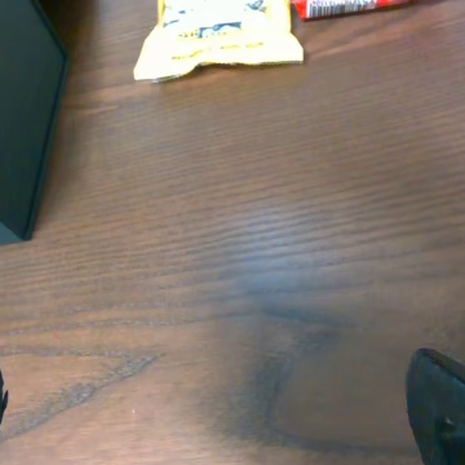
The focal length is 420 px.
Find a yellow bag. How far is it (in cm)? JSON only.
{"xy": [215, 34], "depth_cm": 27.5}
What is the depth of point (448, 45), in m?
0.250
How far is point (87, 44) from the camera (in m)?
0.347
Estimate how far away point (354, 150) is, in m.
0.229
